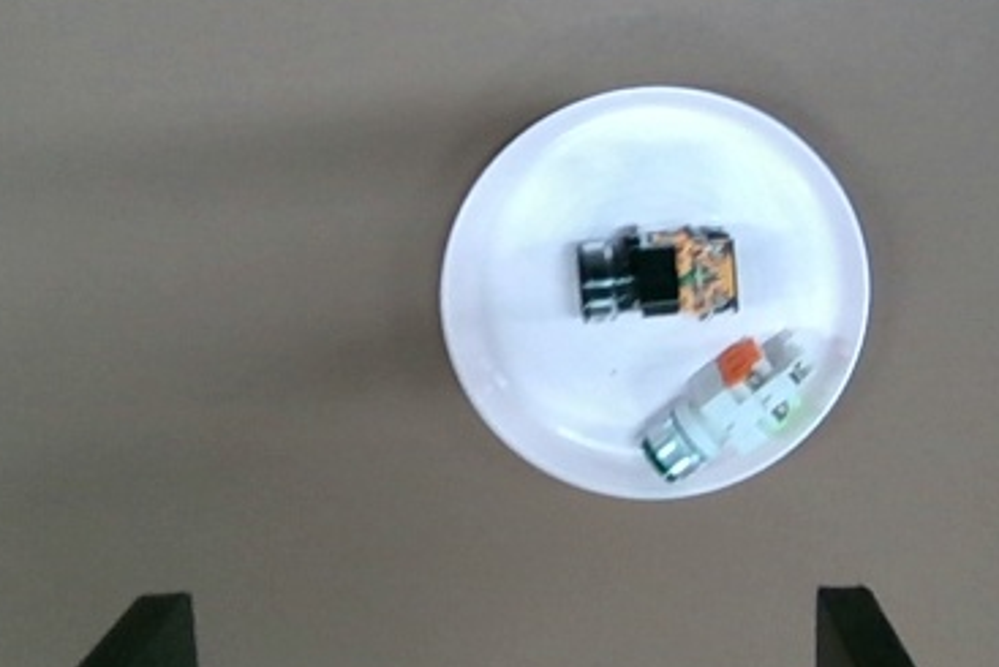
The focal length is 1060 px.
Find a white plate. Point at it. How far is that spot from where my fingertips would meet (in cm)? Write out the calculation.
Where the fingertips would meet: at (505, 608), depth ≈ 16.4 cm
White plate: at (564, 390), depth ≈ 48.1 cm
Forward = object depth − fingertip depth = 48.1 − 16.4 = 31.7 cm
Right of the fingertips ≈ 0.6 cm
Down from the fingertips ≈ 1.6 cm
Straight-line distance = √(forward² + right² + down²) = √(31.7² + 0.6² + 1.6²) = 31.7 cm
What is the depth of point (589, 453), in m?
0.48
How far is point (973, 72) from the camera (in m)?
0.46
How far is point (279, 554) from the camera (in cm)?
50.4
